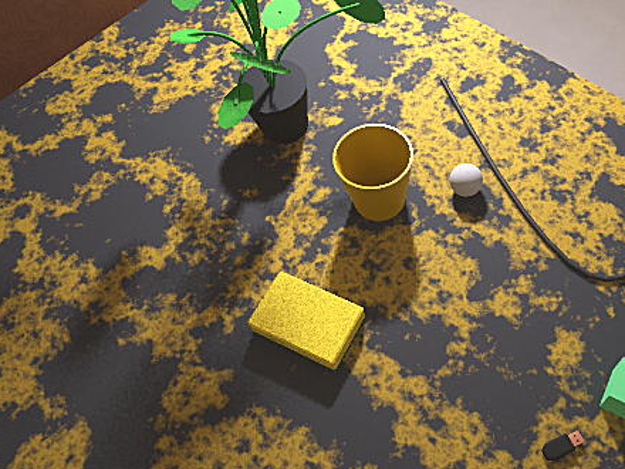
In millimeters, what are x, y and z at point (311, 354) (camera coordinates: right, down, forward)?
(1, 124, 648)

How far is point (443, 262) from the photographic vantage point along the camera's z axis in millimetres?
700

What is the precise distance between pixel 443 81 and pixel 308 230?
11.05 inches

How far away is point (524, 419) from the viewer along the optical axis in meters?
0.600

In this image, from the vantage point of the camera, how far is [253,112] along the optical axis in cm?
76.4

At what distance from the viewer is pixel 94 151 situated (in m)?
0.872

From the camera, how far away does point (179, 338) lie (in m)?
0.714

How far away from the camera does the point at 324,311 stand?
66.8 centimetres

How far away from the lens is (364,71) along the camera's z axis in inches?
34.03

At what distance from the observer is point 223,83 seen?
897mm

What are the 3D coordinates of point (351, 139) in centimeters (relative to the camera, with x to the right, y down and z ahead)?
(4.6, -10.8, 70.8)

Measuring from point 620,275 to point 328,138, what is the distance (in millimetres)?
398

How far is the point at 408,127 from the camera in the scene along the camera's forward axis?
31.65 inches

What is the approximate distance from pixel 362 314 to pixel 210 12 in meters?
0.565

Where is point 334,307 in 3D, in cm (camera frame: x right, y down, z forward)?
(2.5, 7.8, 66.8)
